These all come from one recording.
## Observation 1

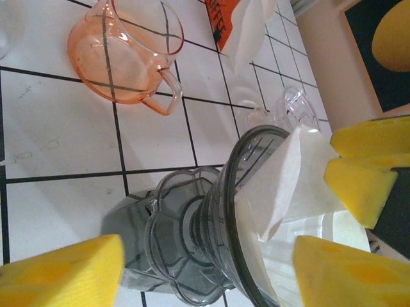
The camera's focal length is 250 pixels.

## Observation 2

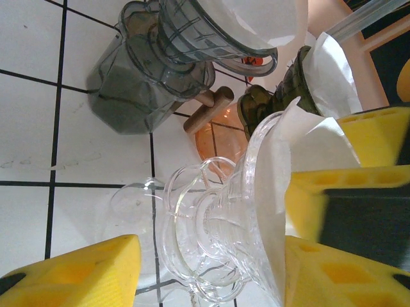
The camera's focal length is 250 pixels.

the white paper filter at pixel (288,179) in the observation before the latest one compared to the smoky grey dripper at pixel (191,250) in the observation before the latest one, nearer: white paper filter
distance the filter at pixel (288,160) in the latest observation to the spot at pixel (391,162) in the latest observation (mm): 119
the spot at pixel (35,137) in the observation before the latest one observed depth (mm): 218
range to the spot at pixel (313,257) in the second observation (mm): 73
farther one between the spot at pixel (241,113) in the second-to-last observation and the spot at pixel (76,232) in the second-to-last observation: spot at pixel (241,113) in the second-to-last observation
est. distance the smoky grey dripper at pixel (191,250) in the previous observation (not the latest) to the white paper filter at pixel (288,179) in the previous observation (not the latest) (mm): 91
